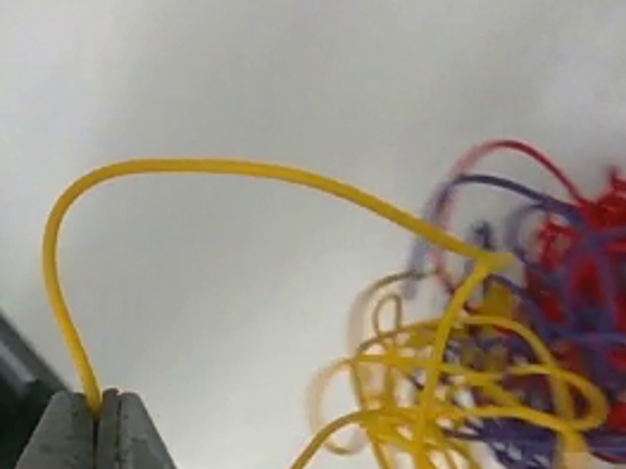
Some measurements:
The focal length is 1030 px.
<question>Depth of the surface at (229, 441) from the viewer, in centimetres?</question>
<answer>36.6cm</answer>
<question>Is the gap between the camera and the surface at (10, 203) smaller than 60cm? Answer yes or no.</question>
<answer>yes</answer>
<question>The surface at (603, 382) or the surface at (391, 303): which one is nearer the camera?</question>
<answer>the surface at (603, 382)</answer>
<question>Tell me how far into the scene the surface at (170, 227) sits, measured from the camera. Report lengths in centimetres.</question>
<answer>37.6cm</answer>
